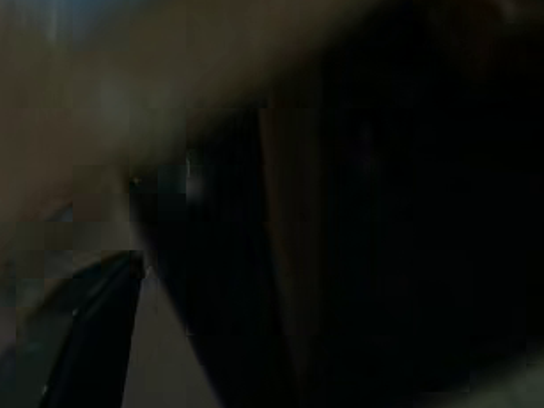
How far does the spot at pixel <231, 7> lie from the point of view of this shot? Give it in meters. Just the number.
0.205
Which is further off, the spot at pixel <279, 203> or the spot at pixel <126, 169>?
spot at pixel <279, 203>
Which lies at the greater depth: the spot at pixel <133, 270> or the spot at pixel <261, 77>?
spot at pixel <261, 77>
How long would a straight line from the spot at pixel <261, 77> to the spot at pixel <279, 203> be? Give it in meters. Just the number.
0.423
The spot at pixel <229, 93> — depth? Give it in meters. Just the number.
0.182
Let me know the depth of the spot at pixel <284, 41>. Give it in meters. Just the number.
0.201
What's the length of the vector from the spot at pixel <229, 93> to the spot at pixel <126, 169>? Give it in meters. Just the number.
0.039
